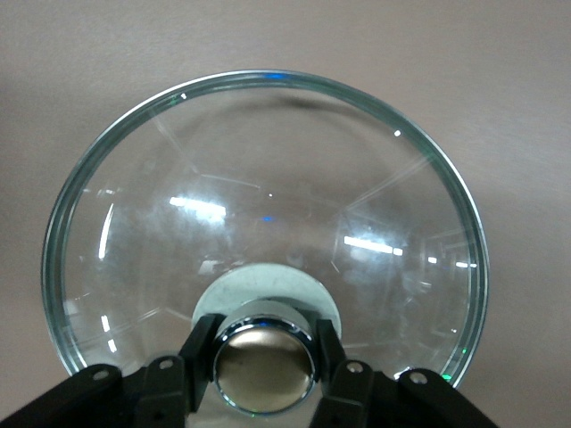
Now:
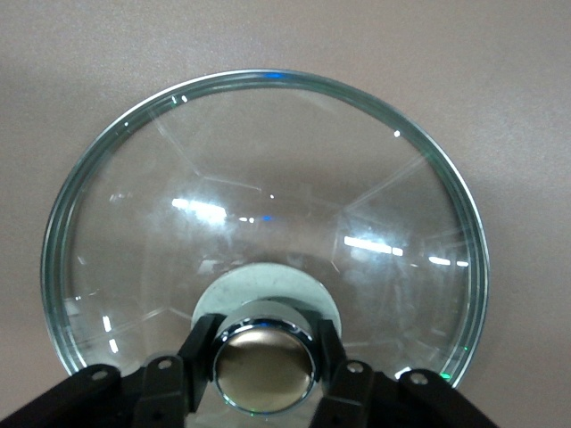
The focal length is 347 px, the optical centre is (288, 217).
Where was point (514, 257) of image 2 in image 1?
[490, 244]
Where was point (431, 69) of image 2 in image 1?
[418, 85]
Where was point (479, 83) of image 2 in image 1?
[458, 97]
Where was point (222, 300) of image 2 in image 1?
moved
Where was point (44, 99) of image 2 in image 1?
[97, 108]
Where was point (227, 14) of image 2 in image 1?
[250, 40]
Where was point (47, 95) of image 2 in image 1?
[100, 106]
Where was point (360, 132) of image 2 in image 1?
[359, 137]
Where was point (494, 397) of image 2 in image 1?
[475, 367]
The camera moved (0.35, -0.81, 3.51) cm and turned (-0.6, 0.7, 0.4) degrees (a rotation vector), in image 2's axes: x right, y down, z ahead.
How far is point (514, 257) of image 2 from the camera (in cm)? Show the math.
Same point in image 1: (490, 244)
Lens distortion: small
Without the rotation = (490, 244) rotated by (0.6, -0.7, -0.4) degrees = (484, 239)
Parallax in x = 484 - 514 = -30 px
Pixels from centre = 484 - 288 = 196 px
Depth = (focal length × move right - pixels from centre × move ahead) / parallax = (347 × 0.35 - 196 × 3.51) / (-30) = (121.45 - 687.96) / (-30) = -566.51 / (-30) = 18.9 cm
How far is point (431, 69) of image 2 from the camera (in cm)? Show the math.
Same point in image 1: (418, 85)
Lens distortion: small
Without the rotation = (418, 85) rotated by (0.6, -0.7, -0.4) degrees = (413, 81)
Parallax in x = 413 - 431 = -18 px
Pixels from centre = 413 - 288 = 125 px
Depth = (focal length × move right - pixels from centre × move ahead) / parallax = (347 × 0.35 - 125 × 3.51) / (-18) = (121.45 - 438.75) / (-18) = -317.3 / (-18) = 17.6 cm
